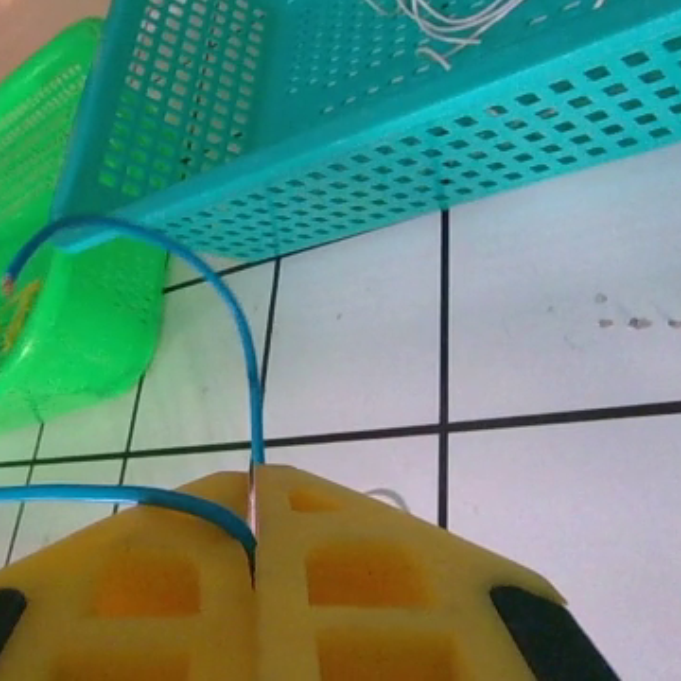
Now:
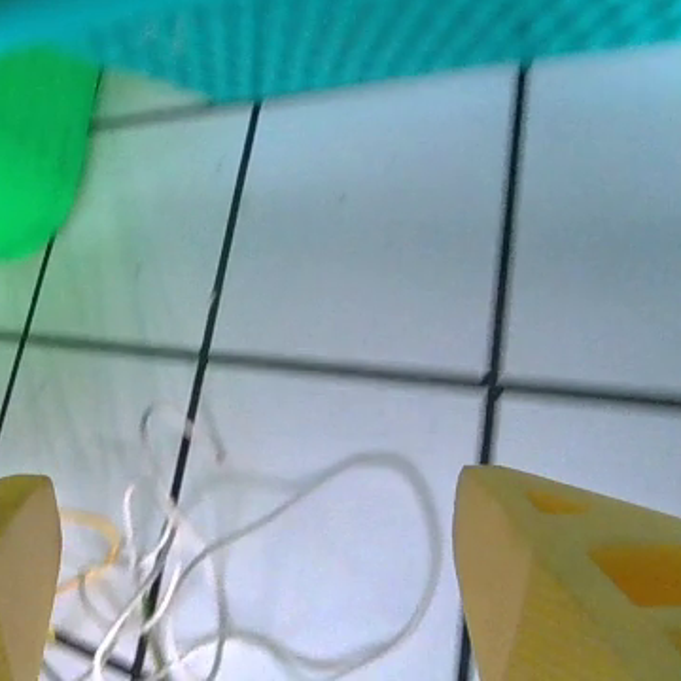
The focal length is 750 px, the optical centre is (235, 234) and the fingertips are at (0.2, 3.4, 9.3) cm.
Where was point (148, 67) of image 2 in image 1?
[201, 242]
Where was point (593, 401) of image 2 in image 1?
[502, 428]
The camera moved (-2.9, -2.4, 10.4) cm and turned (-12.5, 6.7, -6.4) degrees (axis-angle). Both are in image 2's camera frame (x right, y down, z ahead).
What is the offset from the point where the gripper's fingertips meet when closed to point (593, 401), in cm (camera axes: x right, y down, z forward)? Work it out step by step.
In image 1: (502, 428)
Lens distortion: small
Corrected for the turn = (502, 428) rotated by (12.5, -6.7, 6.4) degrees = (387, 279)
Parallax in x = 387 − 593 = -206 px
Pixels from centre = 387 − 235 = 152 px
Depth = (focal length × move right − pixels from centre × move ahead) / parallax = (750 × (-2.9) − 152 × 10.4) / (-206) = (-2175 − 1580.8) / (-206) = -3755.8 / (-206) = 18.2 cm
Right of the camera = (x − centre x) × depth / focal length = (593 − 235) × 18.2 / 750 = 8.7 cm
Down from the camera = (y − centre y) × depth / focal length = (401 − 234) × 18.2 / 750 = 4.1 cm
From the fingertips = (right, down, depth) − fingertips = (8.7, 4.1, 18.2) − (0.2, 3.4, 9.3) = (8.5, 0.7, 8.9) cm
Would closing now pinch that exact spot? no
